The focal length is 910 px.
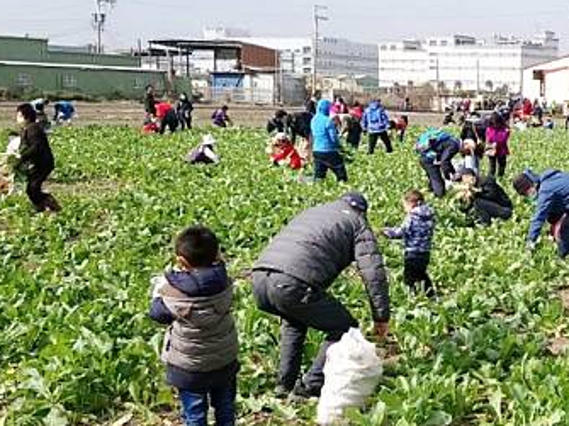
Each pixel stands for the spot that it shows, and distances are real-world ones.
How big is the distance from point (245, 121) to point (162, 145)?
18.7 m

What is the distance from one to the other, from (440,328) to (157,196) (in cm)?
864

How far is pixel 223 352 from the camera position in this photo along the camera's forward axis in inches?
205

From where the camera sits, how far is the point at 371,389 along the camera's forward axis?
5.92m

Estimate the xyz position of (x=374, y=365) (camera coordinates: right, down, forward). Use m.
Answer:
(0.57, 0.98, 5.85)

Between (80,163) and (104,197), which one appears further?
(80,163)

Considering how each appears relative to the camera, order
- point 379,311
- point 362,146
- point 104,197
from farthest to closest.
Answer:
point 362,146 > point 104,197 > point 379,311

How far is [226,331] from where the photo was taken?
5265 mm

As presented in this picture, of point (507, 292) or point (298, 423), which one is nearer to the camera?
point (298, 423)

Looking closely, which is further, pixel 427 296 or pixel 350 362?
pixel 427 296

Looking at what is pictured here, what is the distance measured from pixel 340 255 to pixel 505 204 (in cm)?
776

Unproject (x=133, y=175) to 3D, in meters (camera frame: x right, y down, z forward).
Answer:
(-3.09, -0.76, 18.52)

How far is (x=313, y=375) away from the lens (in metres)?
6.29

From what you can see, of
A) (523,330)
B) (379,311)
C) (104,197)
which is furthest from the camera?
(104,197)

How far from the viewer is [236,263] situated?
1066 cm

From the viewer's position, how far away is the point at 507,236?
38.3 feet

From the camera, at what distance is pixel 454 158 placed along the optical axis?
1587cm

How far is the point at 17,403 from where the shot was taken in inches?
235

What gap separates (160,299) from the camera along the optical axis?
5188 millimetres

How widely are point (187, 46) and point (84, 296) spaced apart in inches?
2293

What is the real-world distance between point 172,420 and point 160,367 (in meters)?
0.69

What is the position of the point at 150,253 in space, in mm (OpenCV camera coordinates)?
(-1622, 493, 10953)

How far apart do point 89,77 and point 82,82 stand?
670mm
